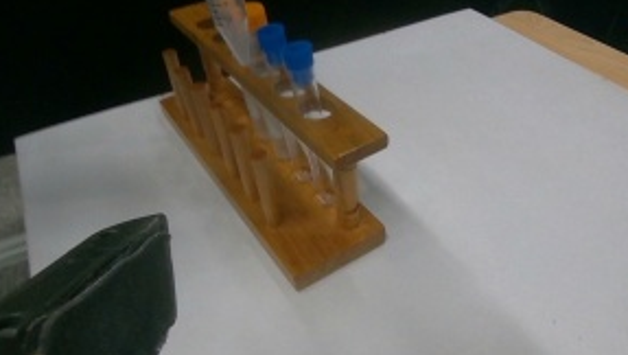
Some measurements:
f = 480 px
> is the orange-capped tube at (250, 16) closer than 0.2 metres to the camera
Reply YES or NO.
NO
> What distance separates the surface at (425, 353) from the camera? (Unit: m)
0.245 metres
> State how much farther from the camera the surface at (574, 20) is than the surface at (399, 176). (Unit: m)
1.054 metres
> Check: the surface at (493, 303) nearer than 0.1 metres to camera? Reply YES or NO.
NO
